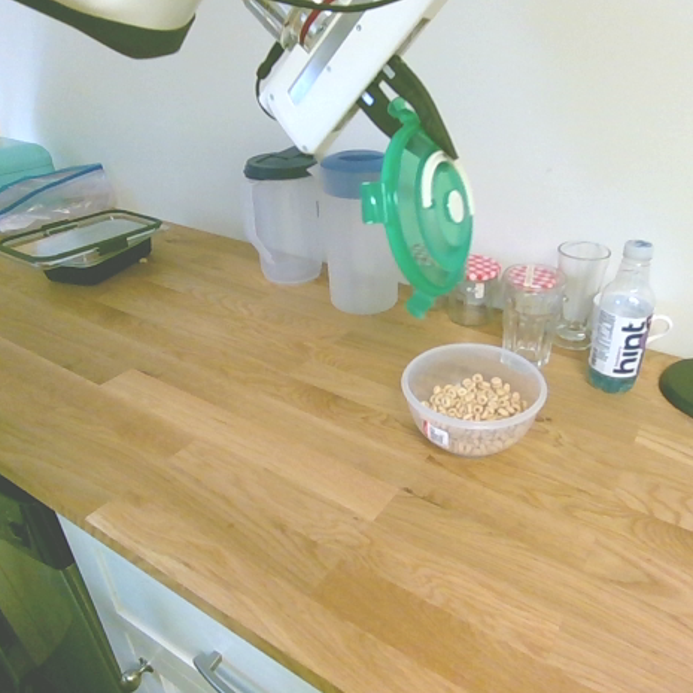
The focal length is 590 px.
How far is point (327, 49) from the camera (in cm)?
52.4
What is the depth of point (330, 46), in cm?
52.2
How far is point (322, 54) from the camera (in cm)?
52.7
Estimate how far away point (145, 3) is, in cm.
44.8
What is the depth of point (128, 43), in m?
0.465
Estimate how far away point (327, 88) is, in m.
0.536
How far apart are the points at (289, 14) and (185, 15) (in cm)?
8.4
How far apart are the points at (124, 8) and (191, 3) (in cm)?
5.2
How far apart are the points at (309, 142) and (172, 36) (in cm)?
14.2
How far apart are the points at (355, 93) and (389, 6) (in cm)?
7.6
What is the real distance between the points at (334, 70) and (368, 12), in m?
0.057
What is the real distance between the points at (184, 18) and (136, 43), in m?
0.044
